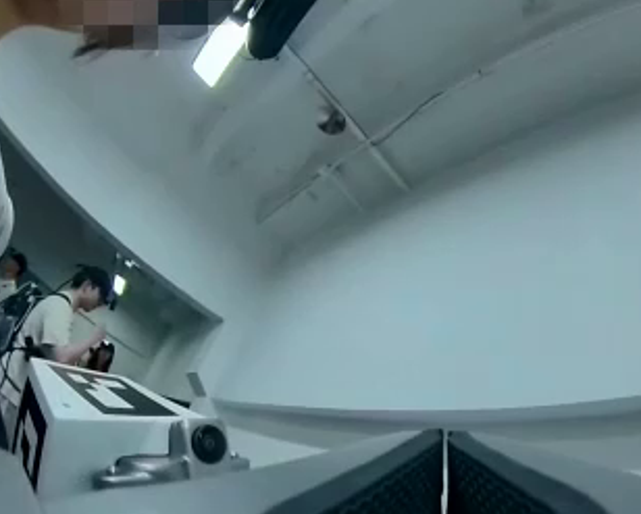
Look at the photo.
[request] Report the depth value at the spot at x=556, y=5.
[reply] 1.1 meters
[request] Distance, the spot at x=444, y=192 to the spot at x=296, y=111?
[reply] 1.3 meters
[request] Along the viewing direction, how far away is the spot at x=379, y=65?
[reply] 2.0 meters
